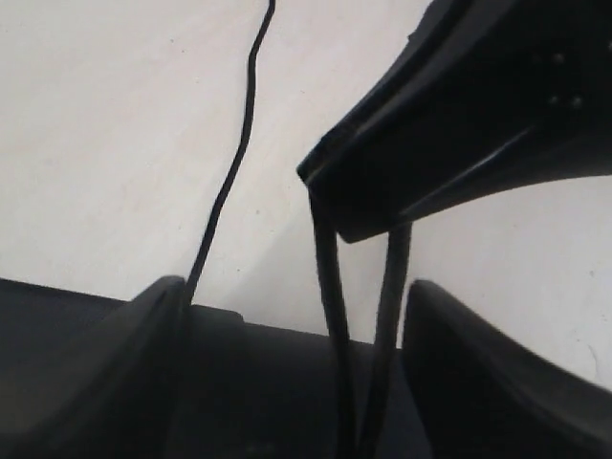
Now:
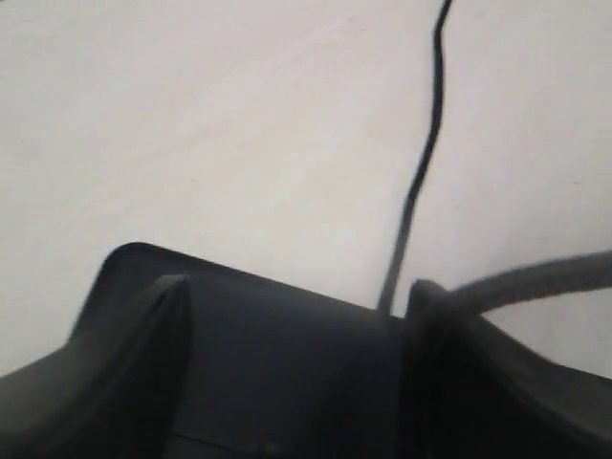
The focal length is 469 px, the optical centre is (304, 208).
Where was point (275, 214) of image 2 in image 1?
[82, 226]
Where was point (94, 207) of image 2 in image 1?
out of view
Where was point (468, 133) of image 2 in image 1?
[272, 149]
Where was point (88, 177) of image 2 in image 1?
out of view
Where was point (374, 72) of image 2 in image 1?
[190, 90]
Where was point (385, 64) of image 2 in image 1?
[201, 83]
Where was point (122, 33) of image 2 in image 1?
out of view
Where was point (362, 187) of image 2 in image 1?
[173, 198]
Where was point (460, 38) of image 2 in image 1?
[271, 63]
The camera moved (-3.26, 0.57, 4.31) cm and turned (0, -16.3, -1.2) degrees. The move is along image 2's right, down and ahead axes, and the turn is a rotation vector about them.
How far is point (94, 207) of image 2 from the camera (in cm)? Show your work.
Same point in image 1: out of view, so can't triangulate
Depth ≈ 26.0 cm
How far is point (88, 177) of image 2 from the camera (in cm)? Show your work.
Same point in image 1: out of view, so can't triangulate
Depth ≈ 27.0 cm
